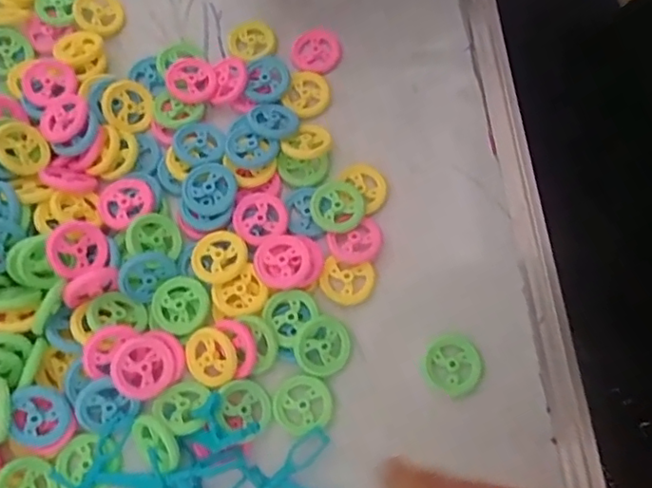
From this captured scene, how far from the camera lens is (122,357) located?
0.276m

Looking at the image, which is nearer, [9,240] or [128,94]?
[9,240]

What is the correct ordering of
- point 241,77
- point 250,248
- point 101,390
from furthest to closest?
point 241,77 > point 250,248 > point 101,390

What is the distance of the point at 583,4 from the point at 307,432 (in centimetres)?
73.5

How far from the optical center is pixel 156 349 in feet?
0.930

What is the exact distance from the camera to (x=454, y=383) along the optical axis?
28.6cm

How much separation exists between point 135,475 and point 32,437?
51 millimetres

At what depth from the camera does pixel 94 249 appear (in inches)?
11.73

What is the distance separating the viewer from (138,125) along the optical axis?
1.107 feet

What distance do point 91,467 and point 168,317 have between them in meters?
0.079

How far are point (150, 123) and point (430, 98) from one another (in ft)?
0.563

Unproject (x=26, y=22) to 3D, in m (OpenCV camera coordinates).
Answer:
(-0.187, -0.138, 0.357)

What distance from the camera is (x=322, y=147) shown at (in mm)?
319

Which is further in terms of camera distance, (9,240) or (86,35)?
(86,35)

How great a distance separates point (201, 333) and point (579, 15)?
0.722 metres

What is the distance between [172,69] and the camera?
0.337 meters

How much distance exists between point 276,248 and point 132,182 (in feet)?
0.290

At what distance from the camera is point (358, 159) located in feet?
1.194

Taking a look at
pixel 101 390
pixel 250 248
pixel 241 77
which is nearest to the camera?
pixel 101 390

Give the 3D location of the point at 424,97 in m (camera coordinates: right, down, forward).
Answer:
(0.062, -0.092, 0.361)

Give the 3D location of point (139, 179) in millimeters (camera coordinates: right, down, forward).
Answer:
(-103, -35, 316)

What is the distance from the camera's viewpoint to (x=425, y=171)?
1.165 feet
